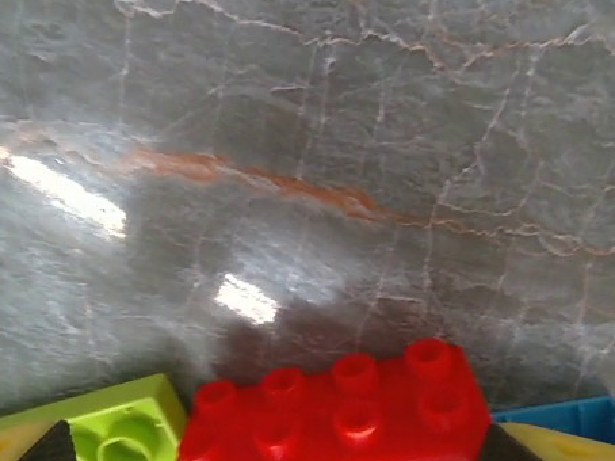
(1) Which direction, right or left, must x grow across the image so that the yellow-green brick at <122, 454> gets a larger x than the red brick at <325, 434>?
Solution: Left.
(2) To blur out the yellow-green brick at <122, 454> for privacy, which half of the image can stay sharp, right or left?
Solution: Right.
